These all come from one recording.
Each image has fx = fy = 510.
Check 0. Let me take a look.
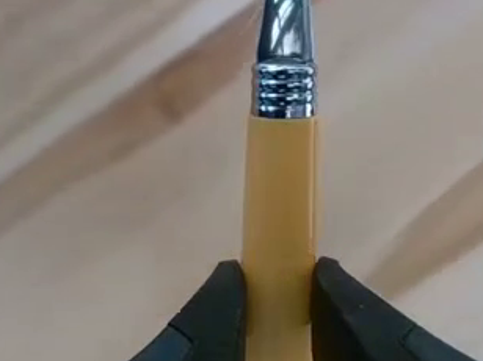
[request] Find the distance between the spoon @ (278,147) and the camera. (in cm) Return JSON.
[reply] {"result_cm": 9.3}
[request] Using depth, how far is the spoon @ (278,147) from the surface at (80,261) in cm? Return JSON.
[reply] {"result_cm": 8.5}
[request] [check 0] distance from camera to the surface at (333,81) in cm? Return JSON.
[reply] {"result_cm": 16.8}
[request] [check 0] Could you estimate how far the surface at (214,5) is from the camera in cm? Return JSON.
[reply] {"result_cm": 15.1}
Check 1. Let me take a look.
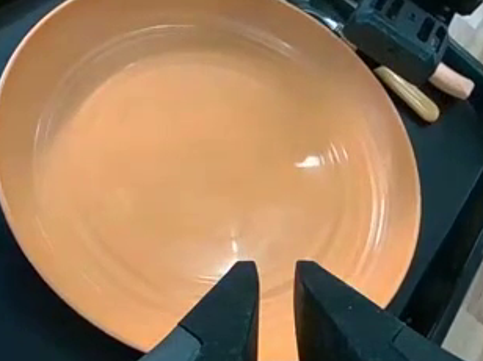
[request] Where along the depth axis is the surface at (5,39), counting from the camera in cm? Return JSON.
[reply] {"result_cm": 30.7}
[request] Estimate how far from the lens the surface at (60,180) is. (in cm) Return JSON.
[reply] {"result_cm": 27.4}
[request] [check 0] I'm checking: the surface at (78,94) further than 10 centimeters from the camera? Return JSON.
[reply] {"result": true}
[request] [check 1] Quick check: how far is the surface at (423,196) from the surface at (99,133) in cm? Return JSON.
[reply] {"result_cm": 22.6}
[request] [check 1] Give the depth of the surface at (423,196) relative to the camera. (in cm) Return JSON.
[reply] {"result_cm": 36.3}
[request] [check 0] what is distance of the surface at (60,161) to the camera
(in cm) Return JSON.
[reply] {"result_cm": 14.4}
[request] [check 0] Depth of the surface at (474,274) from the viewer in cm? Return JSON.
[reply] {"result_cm": 20.1}
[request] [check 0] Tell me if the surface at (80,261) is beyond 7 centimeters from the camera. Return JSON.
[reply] {"result": true}
